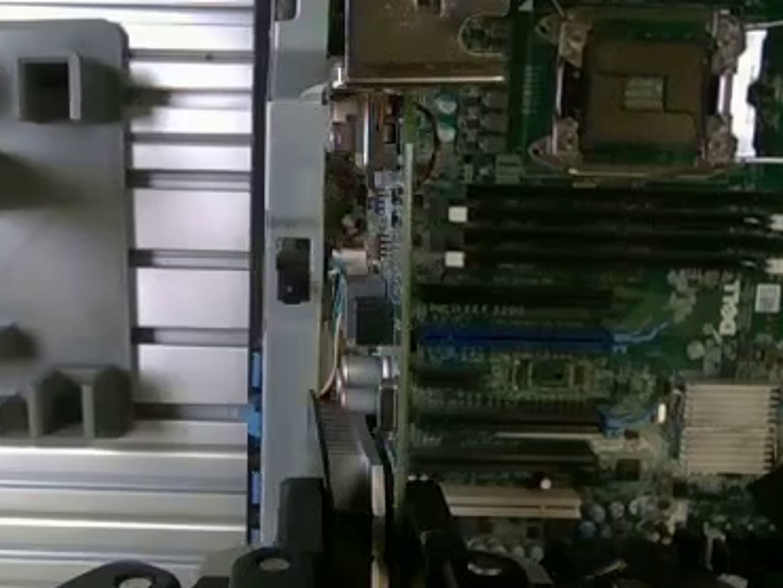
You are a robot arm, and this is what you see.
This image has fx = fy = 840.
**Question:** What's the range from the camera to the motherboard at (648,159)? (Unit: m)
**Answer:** roughly 0.384 meters

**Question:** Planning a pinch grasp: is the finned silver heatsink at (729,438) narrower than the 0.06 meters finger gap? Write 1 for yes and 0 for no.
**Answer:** 1

